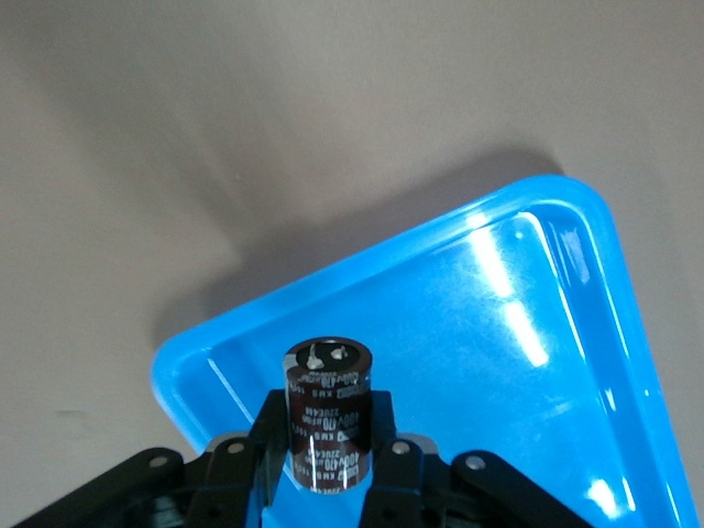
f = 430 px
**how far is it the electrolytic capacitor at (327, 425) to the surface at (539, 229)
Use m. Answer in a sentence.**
The electrolytic capacitor at (327, 425) and the surface at (539, 229) sit about 0.162 m from each other.

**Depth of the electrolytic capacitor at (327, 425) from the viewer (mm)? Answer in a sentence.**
The camera is separated from the electrolytic capacitor at (327, 425) by 135 mm.

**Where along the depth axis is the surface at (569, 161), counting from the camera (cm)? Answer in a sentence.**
In camera coordinates, the surface at (569, 161) has a depth of 22.1 cm.

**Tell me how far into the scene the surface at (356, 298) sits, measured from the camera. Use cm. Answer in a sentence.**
The surface at (356, 298) has a depth from the camera of 24.9 cm.

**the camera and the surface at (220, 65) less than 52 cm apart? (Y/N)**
Y

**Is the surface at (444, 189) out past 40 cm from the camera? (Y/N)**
N

